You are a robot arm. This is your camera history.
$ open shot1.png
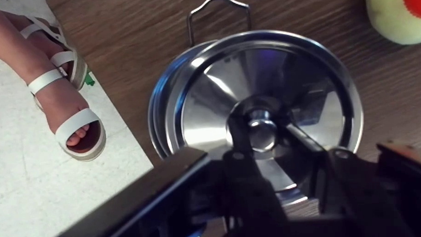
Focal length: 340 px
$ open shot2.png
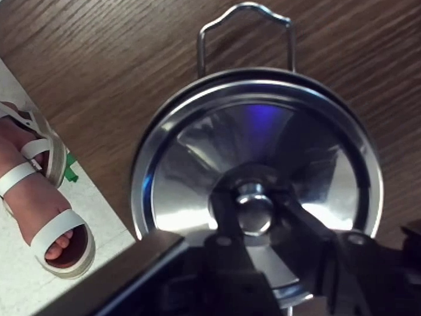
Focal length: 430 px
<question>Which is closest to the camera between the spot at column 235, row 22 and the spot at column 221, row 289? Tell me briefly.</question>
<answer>Looks like the spot at column 221, row 289.</answer>
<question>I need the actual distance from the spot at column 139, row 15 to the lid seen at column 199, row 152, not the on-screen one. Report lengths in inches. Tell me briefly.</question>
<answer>2.6 inches</answer>
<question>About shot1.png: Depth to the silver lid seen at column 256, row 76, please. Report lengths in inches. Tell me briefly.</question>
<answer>Around 6.7 inches.</answer>
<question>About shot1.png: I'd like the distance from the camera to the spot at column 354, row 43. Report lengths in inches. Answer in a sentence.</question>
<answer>I'd say 8.1 inches.</answer>
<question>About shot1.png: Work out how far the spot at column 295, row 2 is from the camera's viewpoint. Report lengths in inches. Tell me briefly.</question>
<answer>7.9 inches.</answer>
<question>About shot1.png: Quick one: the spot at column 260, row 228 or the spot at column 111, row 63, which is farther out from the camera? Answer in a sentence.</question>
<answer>The spot at column 111, row 63 sits farther back.</answer>
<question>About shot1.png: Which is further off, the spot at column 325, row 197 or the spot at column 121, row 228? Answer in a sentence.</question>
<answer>The spot at column 325, row 197 is the more distant one.</answer>
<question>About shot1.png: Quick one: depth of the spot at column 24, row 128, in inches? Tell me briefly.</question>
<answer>40.4 inches, roughly.</answer>
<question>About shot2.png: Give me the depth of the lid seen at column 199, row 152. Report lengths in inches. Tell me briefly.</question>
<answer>6.8 inches.</answer>
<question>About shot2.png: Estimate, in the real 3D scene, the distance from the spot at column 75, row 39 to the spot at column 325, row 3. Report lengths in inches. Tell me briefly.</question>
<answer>Around 4.3 inches.</answer>
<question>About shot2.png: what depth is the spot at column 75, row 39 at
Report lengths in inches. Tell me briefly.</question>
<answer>Close to 7.6 inches.</answer>
